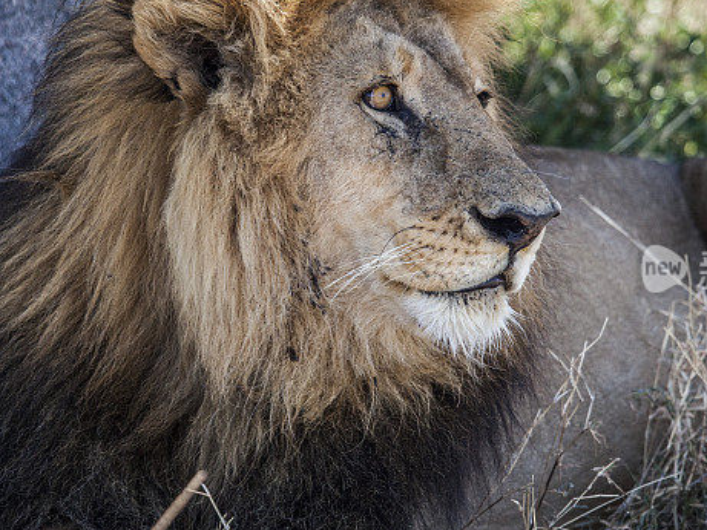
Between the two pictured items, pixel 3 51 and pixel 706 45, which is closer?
pixel 3 51

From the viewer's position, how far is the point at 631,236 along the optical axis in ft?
28.1

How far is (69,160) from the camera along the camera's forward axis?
575cm

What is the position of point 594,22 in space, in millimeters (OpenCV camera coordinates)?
(1216, -1227, 13026)

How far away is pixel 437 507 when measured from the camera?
20.4 feet

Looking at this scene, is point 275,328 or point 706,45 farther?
point 706,45

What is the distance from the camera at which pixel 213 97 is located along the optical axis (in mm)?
5420

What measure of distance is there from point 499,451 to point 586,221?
1.89 m

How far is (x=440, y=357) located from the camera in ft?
19.0

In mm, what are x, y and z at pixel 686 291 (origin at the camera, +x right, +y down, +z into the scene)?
(1105, 89, 8564)

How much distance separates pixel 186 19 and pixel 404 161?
542 millimetres

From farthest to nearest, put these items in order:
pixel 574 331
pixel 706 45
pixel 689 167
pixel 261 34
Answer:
pixel 706 45 → pixel 689 167 → pixel 574 331 → pixel 261 34

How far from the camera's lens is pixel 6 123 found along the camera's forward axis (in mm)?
8171

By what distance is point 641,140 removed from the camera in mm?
11533

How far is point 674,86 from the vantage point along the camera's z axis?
476 inches

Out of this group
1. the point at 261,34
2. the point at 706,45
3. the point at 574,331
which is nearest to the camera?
the point at 261,34

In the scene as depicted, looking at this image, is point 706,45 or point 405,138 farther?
point 706,45

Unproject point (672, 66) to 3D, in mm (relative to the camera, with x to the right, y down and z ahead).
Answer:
(1518, -945, 12274)

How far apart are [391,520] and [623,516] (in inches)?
70.6

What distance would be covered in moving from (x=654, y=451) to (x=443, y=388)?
6.92 feet

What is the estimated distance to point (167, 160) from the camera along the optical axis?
5561mm

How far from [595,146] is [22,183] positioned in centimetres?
584

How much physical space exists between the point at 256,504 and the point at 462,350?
579 millimetres
